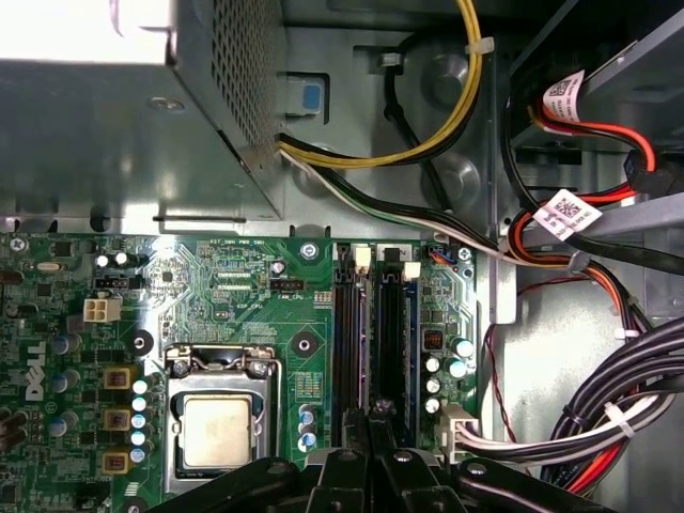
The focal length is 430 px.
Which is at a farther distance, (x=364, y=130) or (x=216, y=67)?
(x=364, y=130)

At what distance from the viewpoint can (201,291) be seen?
0.195 meters

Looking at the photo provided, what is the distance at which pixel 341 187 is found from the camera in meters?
0.190

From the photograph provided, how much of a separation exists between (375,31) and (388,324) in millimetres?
147

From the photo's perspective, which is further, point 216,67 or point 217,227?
point 217,227

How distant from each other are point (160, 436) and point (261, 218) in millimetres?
108

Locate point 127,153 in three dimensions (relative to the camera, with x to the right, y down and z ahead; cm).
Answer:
(-5.0, -2.5, 9.8)

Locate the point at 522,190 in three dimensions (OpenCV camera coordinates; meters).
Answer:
(0.062, -0.024, 0.144)

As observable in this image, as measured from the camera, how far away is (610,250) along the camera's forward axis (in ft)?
0.446

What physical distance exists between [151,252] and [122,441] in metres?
0.086

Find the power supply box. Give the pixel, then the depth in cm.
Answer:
(108, 107), 7.1 cm

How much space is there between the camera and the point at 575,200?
4.78 inches

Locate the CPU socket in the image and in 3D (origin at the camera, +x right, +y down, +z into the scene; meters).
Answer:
(219,429), at (-0.053, 0.074, 0.187)

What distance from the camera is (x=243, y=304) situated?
0.640ft

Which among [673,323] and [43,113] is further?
[673,323]

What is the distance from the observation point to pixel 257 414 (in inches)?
7.44

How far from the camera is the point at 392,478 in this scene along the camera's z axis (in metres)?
0.096

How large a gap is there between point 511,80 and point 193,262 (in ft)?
0.578

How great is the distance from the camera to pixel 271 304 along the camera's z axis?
196 millimetres
